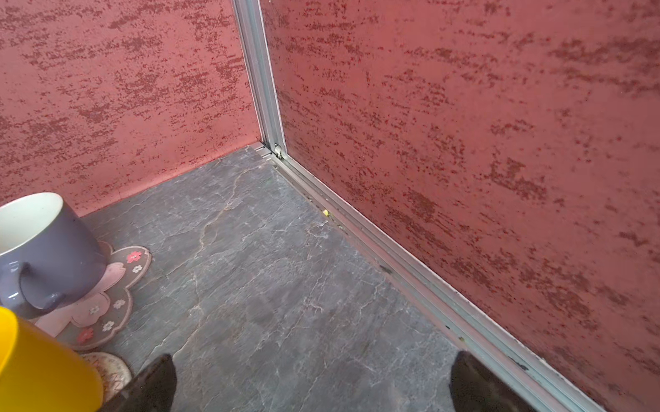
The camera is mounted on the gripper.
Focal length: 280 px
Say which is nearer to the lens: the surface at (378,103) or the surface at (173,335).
surface at (173,335)
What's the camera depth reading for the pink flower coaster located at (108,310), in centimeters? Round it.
27
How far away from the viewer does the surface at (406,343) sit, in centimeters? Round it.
24
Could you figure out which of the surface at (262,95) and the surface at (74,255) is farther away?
surface at (262,95)
